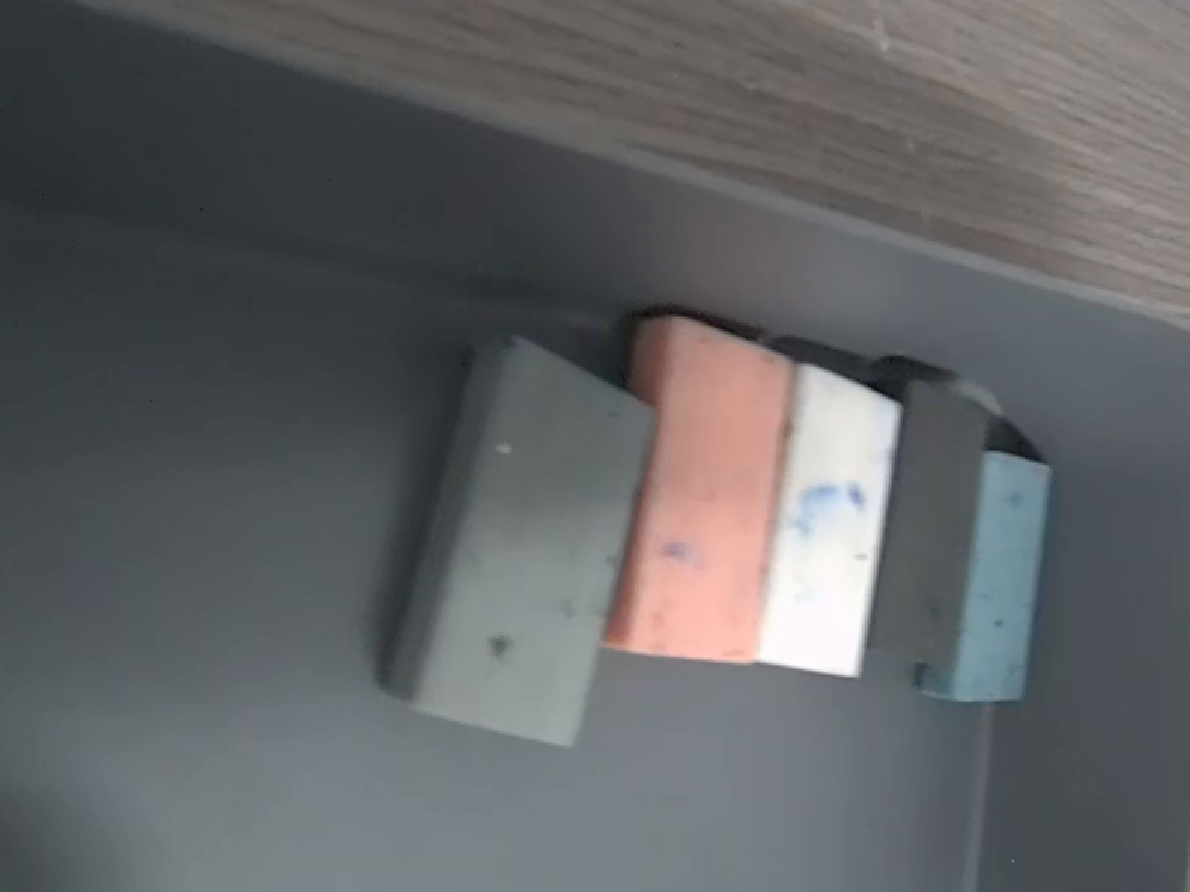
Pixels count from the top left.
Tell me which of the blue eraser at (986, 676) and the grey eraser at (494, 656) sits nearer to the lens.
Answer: grey eraser
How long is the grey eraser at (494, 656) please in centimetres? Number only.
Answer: 4.4
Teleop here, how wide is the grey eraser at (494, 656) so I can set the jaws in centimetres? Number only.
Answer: 2.5
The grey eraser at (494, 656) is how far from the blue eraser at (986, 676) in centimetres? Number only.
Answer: 10.9
